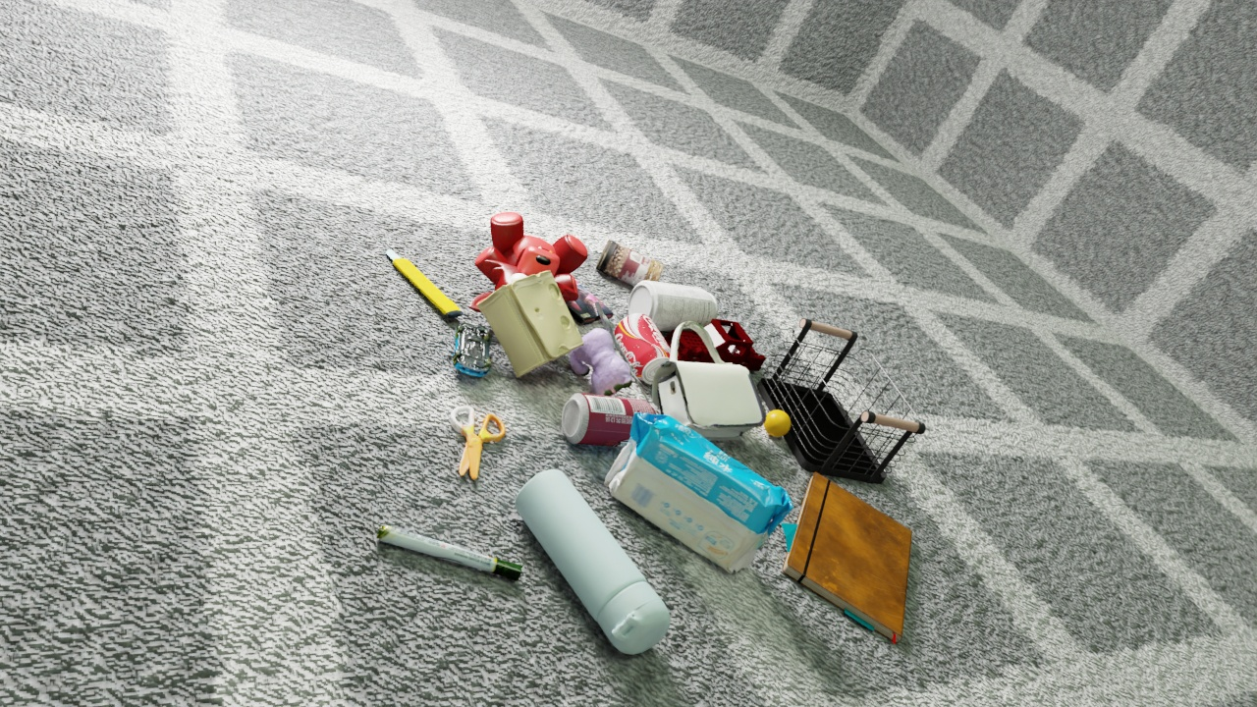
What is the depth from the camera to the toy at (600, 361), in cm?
123.5
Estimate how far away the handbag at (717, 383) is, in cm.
128.2
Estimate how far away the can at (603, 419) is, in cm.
114.3
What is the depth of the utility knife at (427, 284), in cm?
126.4
